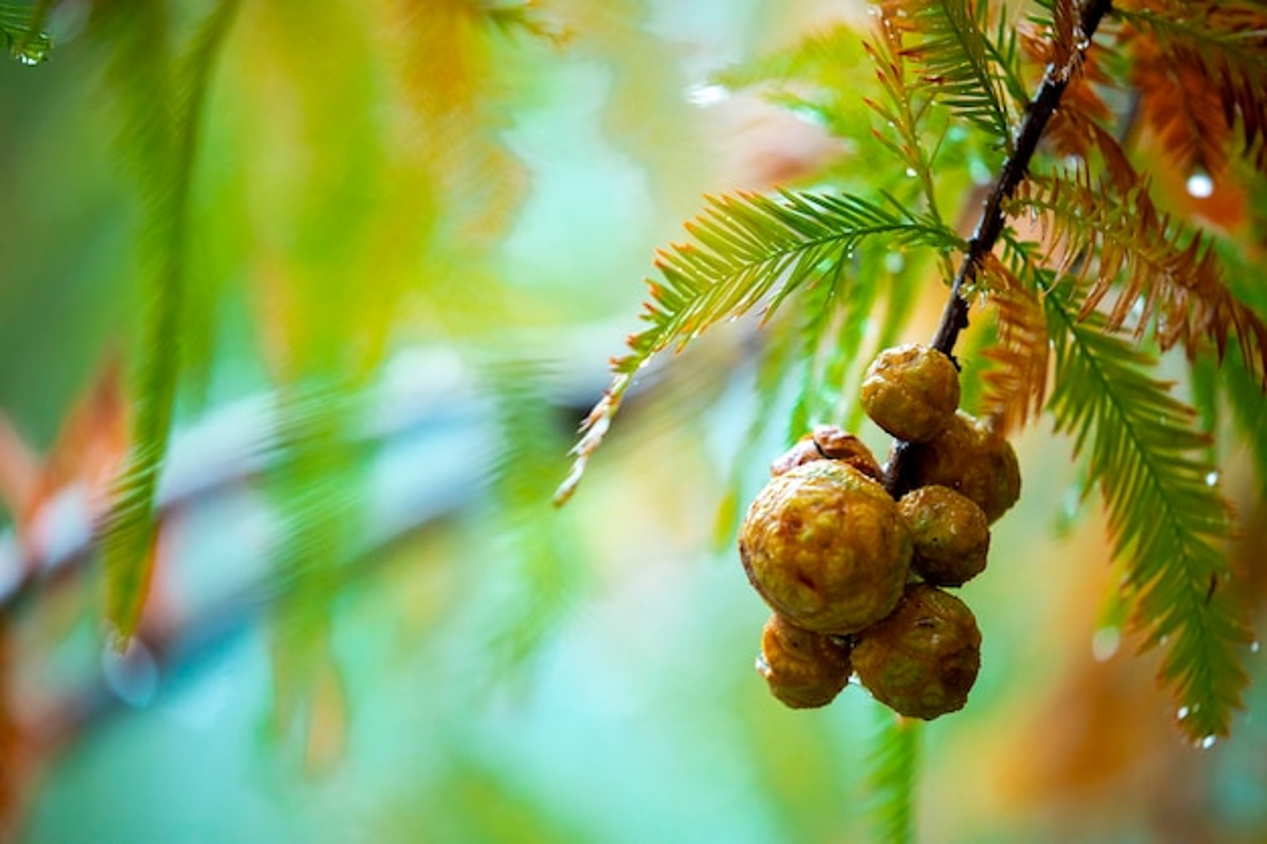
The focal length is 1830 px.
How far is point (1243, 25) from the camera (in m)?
0.333
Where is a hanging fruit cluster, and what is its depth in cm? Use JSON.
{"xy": [881, 547], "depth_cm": 26.7}
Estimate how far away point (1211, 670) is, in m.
0.335
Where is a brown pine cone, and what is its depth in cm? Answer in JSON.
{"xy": [826, 547], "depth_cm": 26.4}
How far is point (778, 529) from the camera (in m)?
0.269
